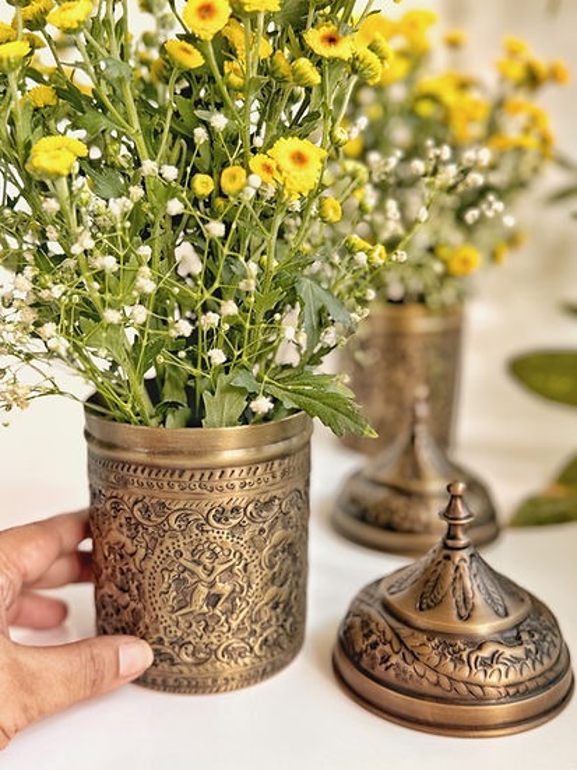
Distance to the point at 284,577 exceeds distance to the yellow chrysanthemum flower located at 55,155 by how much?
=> Around 102 millimetres deeper.
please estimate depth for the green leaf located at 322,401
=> Maybe 619 millimetres.
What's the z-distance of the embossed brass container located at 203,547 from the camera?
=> I'd say 630 millimetres.
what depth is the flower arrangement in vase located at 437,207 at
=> Looks like 937 millimetres.
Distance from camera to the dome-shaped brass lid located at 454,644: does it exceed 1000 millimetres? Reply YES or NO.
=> NO
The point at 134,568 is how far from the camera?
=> That's 640 millimetres.
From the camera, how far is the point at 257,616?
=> I'd estimate 650 millimetres.
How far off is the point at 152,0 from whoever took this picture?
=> The depth is 636 millimetres.
